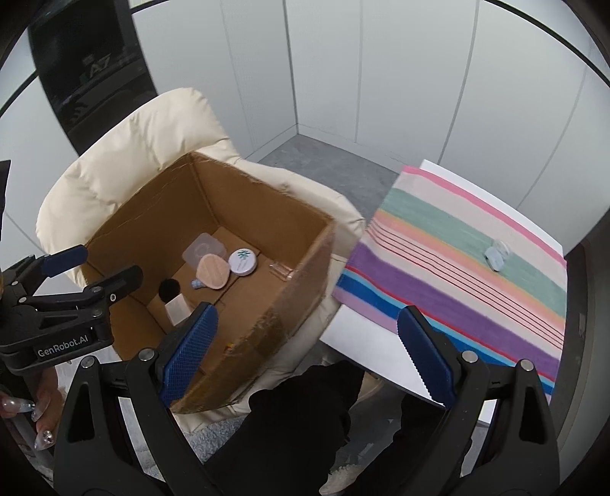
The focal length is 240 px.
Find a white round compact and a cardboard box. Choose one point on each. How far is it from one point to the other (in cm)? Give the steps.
White round compact: at (242, 260), depth ≈ 45.6 cm
Cardboard box: at (200, 195), depth ≈ 43.7 cm
Gap across the image ≈ 15.8 cm
Depth gap = 45.6 − 43.7 = 1.9 cm
Straight-line distance = √(gap across the image² + depth gap²) = √(15.8² + 1.9²) = 15.9 cm
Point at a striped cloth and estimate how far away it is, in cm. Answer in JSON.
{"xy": [420, 250], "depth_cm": 42.6}
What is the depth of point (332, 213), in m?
0.421
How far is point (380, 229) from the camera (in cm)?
45.8
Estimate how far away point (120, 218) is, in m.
0.298
